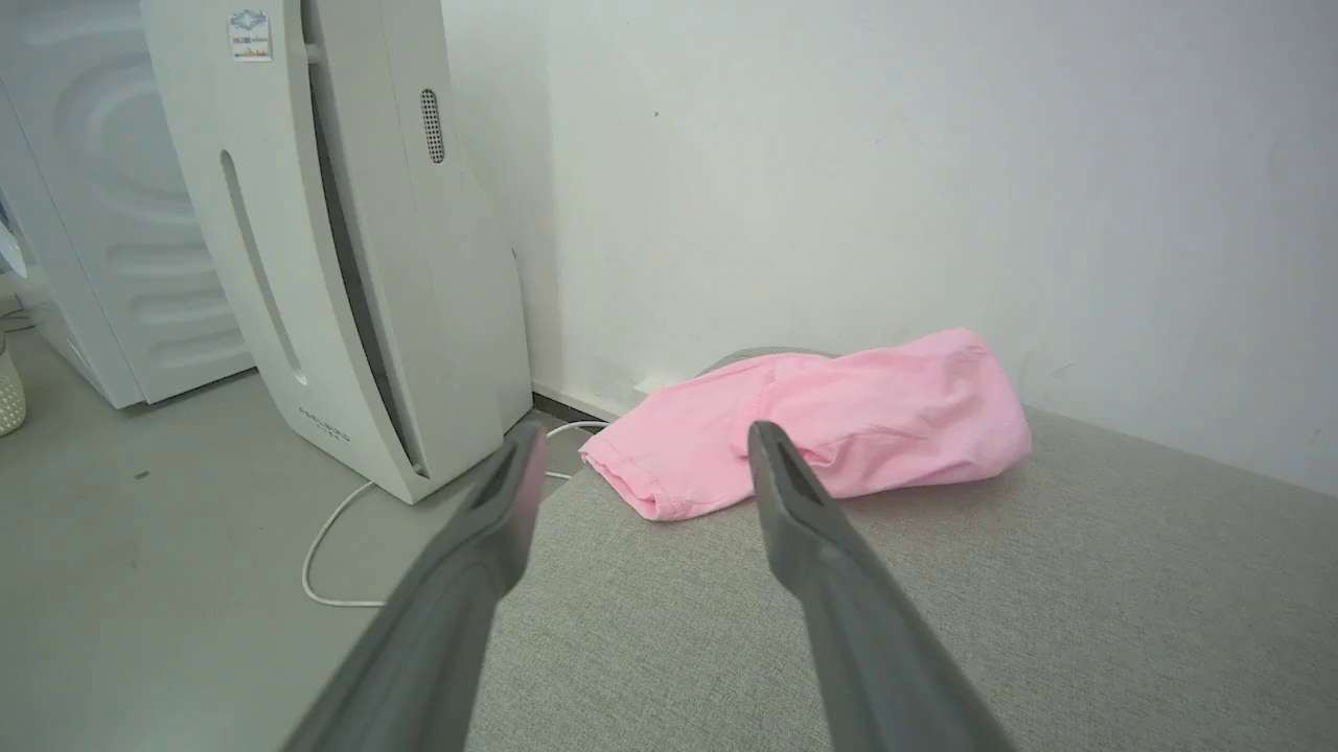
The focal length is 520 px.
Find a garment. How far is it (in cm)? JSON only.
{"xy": [899, 416], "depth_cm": 30.1}
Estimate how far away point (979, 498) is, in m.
0.324
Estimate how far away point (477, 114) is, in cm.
87.5
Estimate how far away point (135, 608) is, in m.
0.649
